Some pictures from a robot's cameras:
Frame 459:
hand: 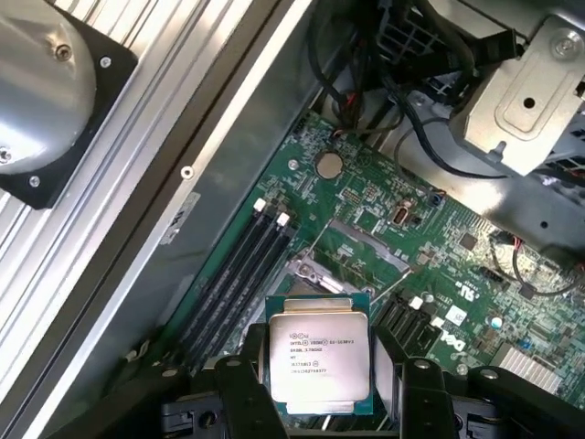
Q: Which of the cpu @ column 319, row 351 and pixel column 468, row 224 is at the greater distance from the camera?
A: pixel column 468, row 224
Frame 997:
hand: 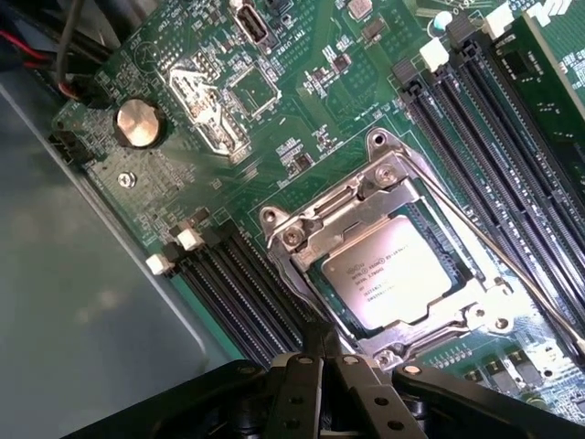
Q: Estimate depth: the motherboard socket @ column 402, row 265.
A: around 5.8 inches
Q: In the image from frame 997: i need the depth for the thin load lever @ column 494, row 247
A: around 5.7 inches
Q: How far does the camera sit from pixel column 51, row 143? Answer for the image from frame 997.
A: around 6.4 inches
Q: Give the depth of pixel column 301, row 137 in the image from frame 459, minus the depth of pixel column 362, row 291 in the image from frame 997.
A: 5.1 inches
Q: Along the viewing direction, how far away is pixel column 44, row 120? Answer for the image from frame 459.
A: around 10.9 inches
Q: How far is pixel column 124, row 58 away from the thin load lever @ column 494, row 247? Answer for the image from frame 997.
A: around 6.9 inches
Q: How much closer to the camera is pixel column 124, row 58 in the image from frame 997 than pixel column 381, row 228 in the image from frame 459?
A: 5.0 inches
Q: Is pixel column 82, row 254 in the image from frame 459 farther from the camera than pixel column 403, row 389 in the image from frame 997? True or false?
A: true
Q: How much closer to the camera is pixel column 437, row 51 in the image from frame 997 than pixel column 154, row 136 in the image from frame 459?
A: 7.9 inches
